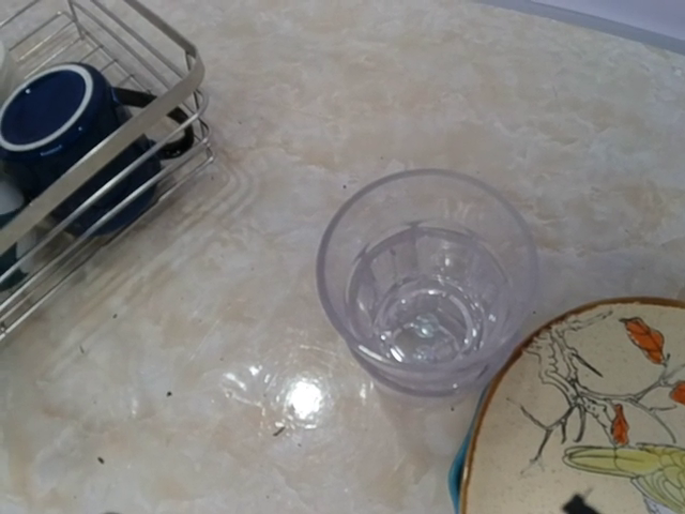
Input: please estimate depth for point x=82, y=373
Use cm. Tell me briefly.
Output: Around 34.3 centimetres.
Input: please estimate depth for point x=49, y=288
Use cm. Tell me briefly.
Output: Around 37.4 centimetres.
Input: please estimate depth for point x=562, y=321
Use cm. Tell me briefly.
Output: Around 26.8 centimetres.
Input: please estimate depth for point x=16, y=443
Use cm. Tell me briefly.
Output: Around 32.5 centimetres.
Input: please estimate depth for point x=530, y=359
Use cm. Tell me briefly.
Output: Around 26.4 centimetres.
Input: please estimate depth for point x=288, y=392
Use cm. Tell me briefly.
Output: Around 32.5 centimetres.
